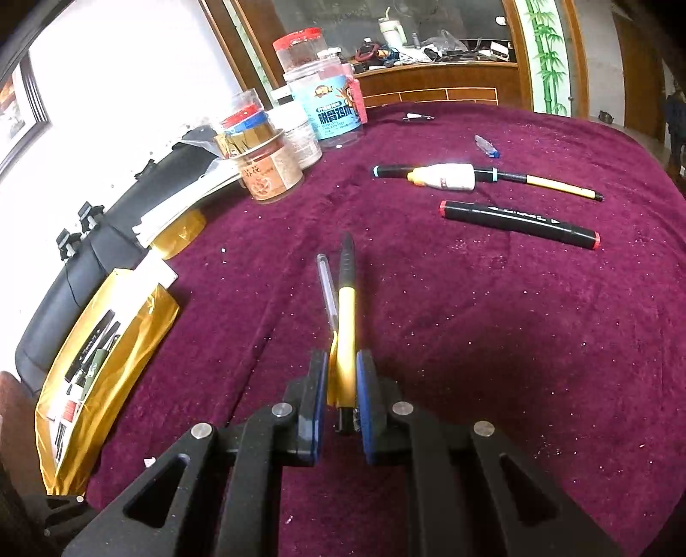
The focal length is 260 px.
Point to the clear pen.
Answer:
[326,291]

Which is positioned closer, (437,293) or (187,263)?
(437,293)

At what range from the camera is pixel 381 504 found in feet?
0.32

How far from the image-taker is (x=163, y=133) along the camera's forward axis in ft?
3.56

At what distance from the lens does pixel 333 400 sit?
0.12 m

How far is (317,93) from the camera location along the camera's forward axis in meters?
0.34

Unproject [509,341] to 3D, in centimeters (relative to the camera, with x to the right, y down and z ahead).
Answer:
(9.8, 3.1, 13.0)

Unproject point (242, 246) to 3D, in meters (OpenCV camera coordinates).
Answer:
(-0.116, -0.049, 0.290)

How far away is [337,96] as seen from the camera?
0.34 m

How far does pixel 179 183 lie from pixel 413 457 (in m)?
1.45

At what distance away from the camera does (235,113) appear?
261 millimetres

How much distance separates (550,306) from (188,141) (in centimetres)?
153.9

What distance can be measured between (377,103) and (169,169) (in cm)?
108.4

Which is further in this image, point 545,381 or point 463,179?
point 463,179

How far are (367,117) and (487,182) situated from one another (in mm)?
360

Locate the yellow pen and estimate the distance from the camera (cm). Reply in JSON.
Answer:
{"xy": [345, 325], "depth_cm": 13.9}

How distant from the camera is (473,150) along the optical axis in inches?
11.17

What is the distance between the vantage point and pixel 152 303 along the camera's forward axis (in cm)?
21.6

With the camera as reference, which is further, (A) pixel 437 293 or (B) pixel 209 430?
(A) pixel 437 293
